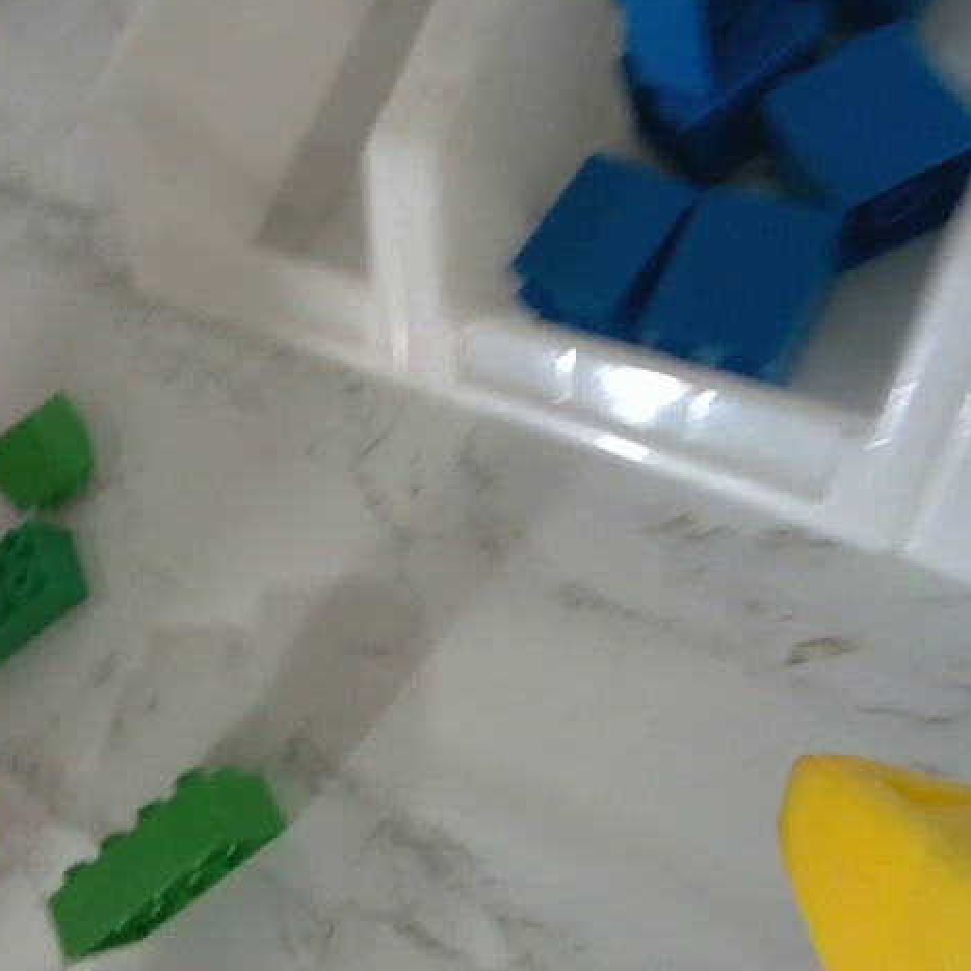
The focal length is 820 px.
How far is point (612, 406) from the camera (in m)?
0.188
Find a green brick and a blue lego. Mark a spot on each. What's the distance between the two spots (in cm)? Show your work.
Green brick: pixel (40, 462), depth ≈ 30.3 cm
Blue lego: pixel (868, 127), depth ≈ 18.3 cm
Offset in the image plane ≈ 24.7 cm
Depth offset = 30.3 - 18.3 = 12.0 cm
Total distance = √(offset in the image plane² + depth offset²) = √(24.7² + 12.0²) = 27.5 cm
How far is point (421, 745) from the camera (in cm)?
23.0
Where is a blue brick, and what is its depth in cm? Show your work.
Location: (595, 252)
Edges: (545, 217), (655, 272)
Size in the image = √((655 - 545)² + (272 - 217)²) = 123 px
True size ≈ 3.3 cm
Distance = focal length · true size / size in the image = 820 · 3.3 / 123 = 22.0 cm
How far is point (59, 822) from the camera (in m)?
0.280
